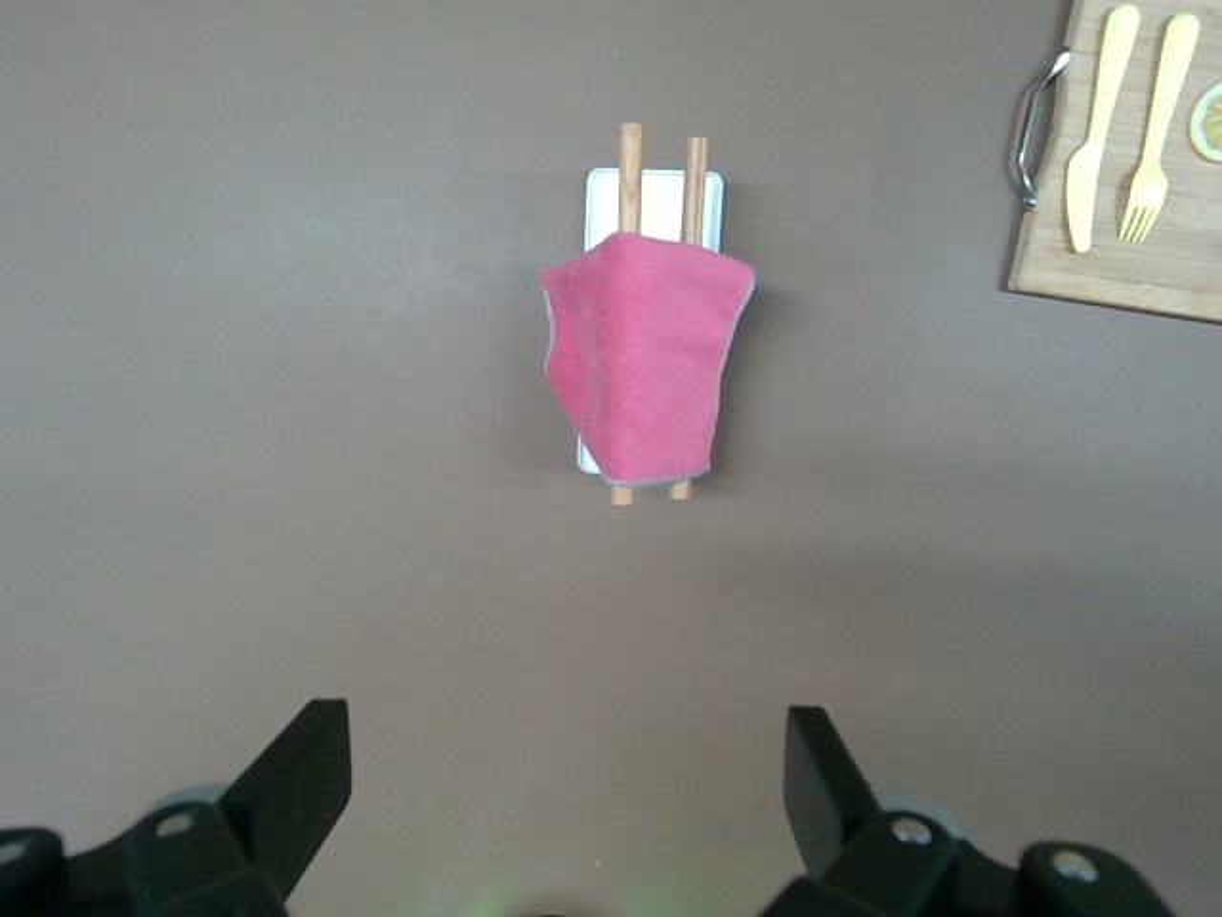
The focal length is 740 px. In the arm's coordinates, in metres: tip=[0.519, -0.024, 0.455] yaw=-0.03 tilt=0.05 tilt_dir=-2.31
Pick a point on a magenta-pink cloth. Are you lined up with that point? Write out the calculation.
Magenta-pink cloth: pixel (642, 310)
Going straight down, the gripper lands at: (618, 495)
Gap right in the image ≈ 0.017 m
Gap up in the image ≈ 0.122 m
Image right, in the arm's axes = (cos(yaw), sin(yaw)) = (cos(-0.03), sin(-0.03)) = (1.000, -0.030)
Image up, in the arm's axes = (-sin(yaw), cos(yaw)) = (0.030, 1.000)
Move = gap right × image right + gap up × image up = 0.017 × (1.000, -0.030) + 0.122 × (0.030, 1.000) = (0.021, 0.121) m
New position = tip + move = (0.519, -0.024) + (0.021, 0.121) = (0.540, 0.097) m
Length of the move = √(0.021² + 0.121²) = 0.123 m
Lined up (within 0.02 m)? 0.123 ≥ 0.02, so no
